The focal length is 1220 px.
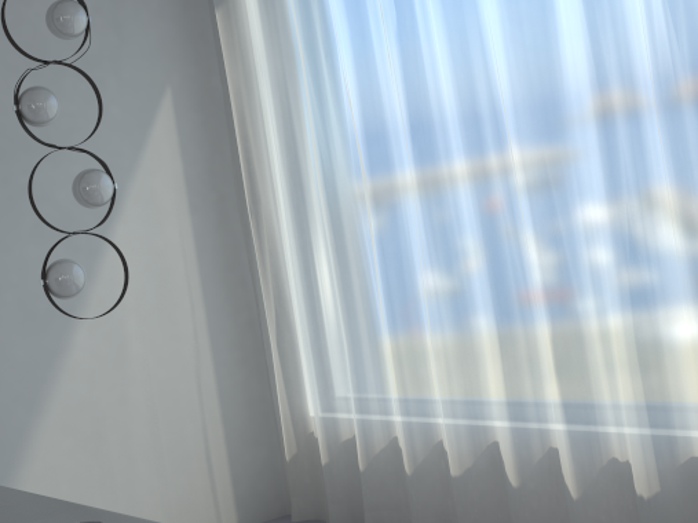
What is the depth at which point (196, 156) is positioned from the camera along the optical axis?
5.91 m

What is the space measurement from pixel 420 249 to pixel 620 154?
1118 millimetres

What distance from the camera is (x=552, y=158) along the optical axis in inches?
159

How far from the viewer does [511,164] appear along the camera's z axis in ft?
14.0

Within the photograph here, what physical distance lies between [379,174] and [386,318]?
58 cm

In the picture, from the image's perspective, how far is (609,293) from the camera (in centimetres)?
390

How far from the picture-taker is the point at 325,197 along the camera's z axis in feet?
16.9

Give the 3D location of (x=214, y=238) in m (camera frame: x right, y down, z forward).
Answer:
(-0.65, -0.11, 5.93)

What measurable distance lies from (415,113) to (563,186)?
798mm

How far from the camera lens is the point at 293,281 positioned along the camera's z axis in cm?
560

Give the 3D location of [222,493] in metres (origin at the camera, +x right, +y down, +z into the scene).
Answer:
(-0.60, 1.10, 5.86)

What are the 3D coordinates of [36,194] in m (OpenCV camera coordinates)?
(-1.37, -0.30, 5.47)

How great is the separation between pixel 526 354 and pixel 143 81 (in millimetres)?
2469

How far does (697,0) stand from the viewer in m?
3.50

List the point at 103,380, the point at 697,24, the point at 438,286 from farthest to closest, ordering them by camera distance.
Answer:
1. the point at 103,380
2. the point at 438,286
3. the point at 697,24

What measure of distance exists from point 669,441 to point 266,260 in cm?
242

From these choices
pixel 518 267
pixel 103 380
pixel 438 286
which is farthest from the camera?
pixel 103 380

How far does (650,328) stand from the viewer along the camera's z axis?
12.5ft

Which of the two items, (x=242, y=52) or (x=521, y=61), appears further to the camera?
(x=242, y=52)

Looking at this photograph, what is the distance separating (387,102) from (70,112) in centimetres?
161

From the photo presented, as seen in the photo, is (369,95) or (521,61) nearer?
(521,61)

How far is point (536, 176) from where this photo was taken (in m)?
4.08

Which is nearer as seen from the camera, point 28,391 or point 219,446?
point 28,391
